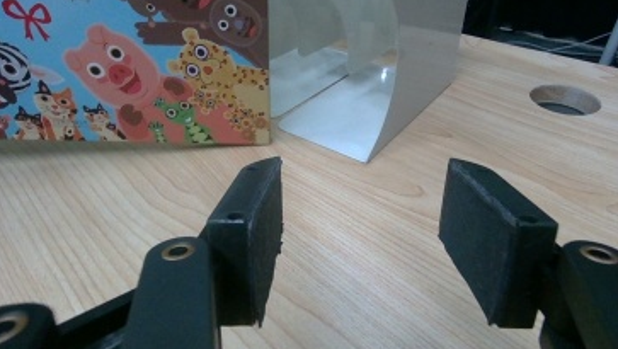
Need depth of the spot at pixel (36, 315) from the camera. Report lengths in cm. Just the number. 5.6
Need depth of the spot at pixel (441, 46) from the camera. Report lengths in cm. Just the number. 26.8
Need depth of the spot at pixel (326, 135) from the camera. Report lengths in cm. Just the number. 27.0
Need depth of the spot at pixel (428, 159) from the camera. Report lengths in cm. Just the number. 24.0
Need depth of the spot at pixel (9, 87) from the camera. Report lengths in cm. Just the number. 23.8
